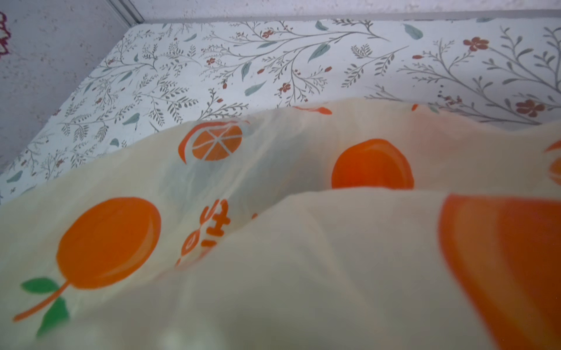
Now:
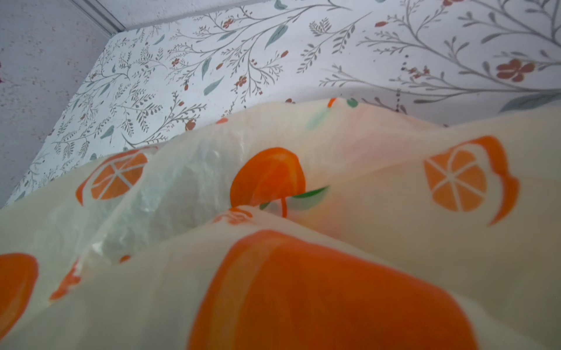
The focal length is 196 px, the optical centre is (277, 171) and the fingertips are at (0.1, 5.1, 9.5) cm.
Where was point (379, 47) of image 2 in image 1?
[417, 76]
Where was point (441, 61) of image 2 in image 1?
[471, 93]
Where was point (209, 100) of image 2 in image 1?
[251, 100]
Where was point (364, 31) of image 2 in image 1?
[403, 60]
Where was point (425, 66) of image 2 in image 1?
[458, 96]
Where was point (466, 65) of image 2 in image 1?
[491, 99]
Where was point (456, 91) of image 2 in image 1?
[485, 119]
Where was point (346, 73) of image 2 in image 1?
[388, 93]
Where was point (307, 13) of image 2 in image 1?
[348, 37]
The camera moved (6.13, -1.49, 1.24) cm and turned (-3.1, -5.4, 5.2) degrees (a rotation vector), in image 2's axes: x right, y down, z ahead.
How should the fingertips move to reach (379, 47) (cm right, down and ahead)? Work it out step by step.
In image 1: (417, 76)
Lens distortion: small
Without the rotation = (417, 76) rotated by (3.1, 5.4, -5.2) degrees = (441, 40)
Disparity in x = 441 - 379 = 62 px
Pixels from centre = 441 - 277 = 164 px
Depth = (focal length · move right - pixels from centre · move ahead) / disparity = (196 · 6.13 - 164 · 1.24) / 62 = (1201.48 - 203.36) / 62 = 998.12 / 62 = 16.1 cm
Right of the camera ≈ 8.3 cm
Down from the camera ≈ -9.5 cm
From the fingertips = (right, down, depth) - fingertips = (8.3, -9.5, 16.1) - (0.1, 5.1, 9.5) = (8.2, -14.6, 6.6) cm
Between the fingers? no
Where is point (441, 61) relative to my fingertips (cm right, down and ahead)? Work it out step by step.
In image 1: (471, 93)
Lens distortion: small
Without the rotation = (471, 93) rotated by (3.1, 5.4, -5.2) degrees = (508, 50)
Disparity in x = 508 - 441 = 67 px
Pixels from centre = 508 - 277 = 231 px
Depth = (focal length · move right - pixels from centre · move ahead) / disparity = (196 · 6.13 - 231 · 1.24) / 67 = (1201.48 - 286.44) / 67 = 915.04 / 67 = 13.7 cm
Right of the camera ≈ 11.5 cm
Down from the camera ≈ -7.3 cm
From the fingertips = (right, down, depth) - fingertips = (11.5, -7.3, 13.7) - (0.1, 5.1, 9.5) = (11.4, -12.4, 4.2) cm
Between the fingers? no
